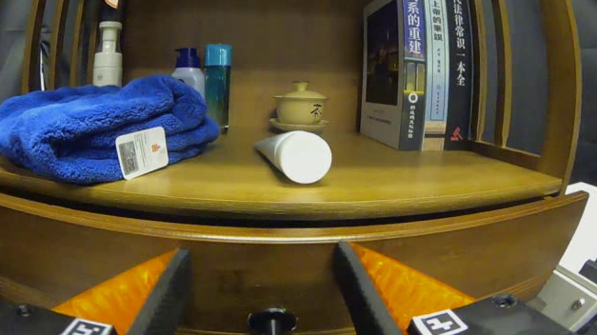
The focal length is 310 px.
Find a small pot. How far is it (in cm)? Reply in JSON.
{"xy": [303, 104], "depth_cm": 44.7}
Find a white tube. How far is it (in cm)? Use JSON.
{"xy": [298, 151], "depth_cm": 22.4}
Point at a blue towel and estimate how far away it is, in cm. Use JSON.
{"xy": [57, 128], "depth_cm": 15.5}
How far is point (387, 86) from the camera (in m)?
0.41
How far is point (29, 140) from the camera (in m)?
0.15
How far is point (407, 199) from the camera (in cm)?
18.8
